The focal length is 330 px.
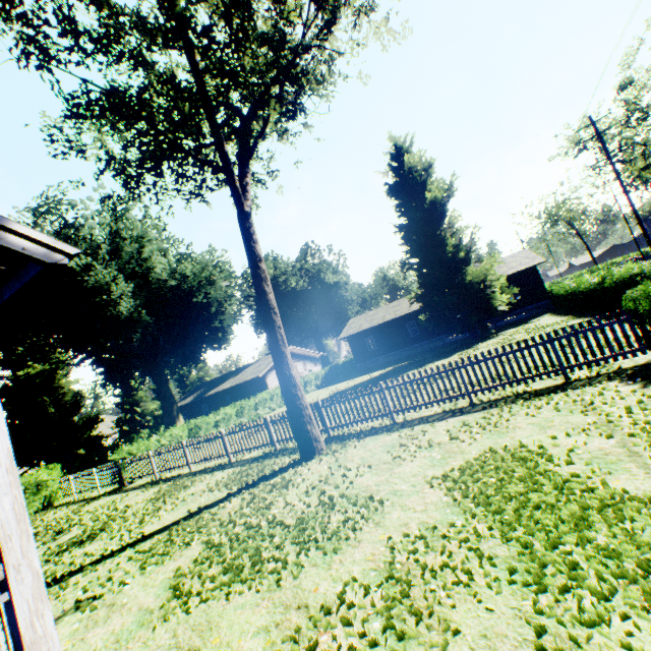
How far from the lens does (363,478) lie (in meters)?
7.11

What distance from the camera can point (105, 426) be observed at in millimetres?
70062

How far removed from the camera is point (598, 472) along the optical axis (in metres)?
4.46

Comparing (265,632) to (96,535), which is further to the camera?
(96,535)

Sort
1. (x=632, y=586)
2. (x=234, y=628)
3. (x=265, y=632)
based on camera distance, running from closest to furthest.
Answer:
(x=632, y=586) → (x=265, y=632) → (x=234, y=628)

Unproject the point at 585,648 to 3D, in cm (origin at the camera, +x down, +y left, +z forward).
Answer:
(244, -196, 246)

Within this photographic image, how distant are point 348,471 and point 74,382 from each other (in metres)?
54.2

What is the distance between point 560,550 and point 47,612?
466 centimetres

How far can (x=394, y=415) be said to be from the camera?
35.7 ft

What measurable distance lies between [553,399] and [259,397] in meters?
23.1

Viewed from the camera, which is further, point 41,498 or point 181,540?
point 41,498

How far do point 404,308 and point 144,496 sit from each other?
2927cm

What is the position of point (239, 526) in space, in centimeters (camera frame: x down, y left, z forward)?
(427, 183, 692)

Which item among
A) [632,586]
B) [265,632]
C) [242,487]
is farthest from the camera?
[242,487]

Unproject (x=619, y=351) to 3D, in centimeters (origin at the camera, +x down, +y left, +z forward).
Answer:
(66, -754, 834)

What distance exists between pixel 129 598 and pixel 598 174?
60.3 metres

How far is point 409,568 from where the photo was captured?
3844 mm

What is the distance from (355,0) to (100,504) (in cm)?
2036

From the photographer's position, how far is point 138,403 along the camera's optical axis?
4997 centimetres

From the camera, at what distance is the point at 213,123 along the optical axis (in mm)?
10148

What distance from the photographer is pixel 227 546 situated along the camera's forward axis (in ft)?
20.0

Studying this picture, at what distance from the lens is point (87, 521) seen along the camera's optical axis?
485 inches

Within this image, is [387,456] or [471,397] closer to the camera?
[387,456]
